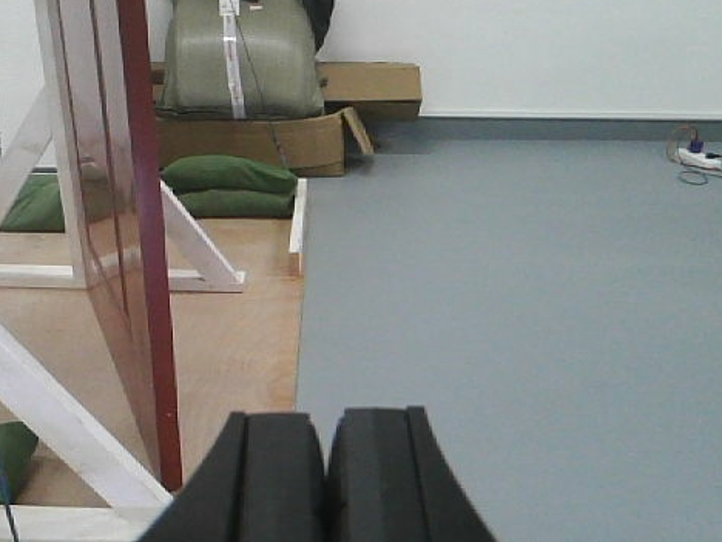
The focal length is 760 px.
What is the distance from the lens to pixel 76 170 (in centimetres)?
186.1

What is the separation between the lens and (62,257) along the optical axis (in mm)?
2299

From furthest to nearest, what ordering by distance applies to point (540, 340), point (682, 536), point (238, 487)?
1. point (540, 340)
2. point (682, 536)
3. point (238, 487)

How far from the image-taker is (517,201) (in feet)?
9.536

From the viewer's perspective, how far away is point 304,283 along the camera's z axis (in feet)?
7.269

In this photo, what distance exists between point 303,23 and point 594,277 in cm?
153.4

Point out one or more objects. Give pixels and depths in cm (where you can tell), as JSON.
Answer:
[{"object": "brown door", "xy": [111, 181]}, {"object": "power strip", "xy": [711, 159], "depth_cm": 336.1}, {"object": "duffel bag", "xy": [241, 48], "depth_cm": 289.1}]

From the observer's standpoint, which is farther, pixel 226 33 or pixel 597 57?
pixel 597 57

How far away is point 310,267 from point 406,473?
7.273 feet

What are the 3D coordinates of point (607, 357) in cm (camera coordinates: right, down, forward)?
(60.5, 21.4, 192.1)

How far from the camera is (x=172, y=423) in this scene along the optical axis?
1335mm

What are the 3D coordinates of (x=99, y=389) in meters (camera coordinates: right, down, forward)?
(-0.587, 0.267, 1.690)

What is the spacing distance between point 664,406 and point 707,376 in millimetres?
198

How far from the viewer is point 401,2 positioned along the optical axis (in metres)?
3.368

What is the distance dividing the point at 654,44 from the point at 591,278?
5.492 feet

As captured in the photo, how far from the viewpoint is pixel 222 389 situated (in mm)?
1711

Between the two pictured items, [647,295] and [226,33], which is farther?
[226,33]

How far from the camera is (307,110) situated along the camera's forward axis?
295.7 centimetres
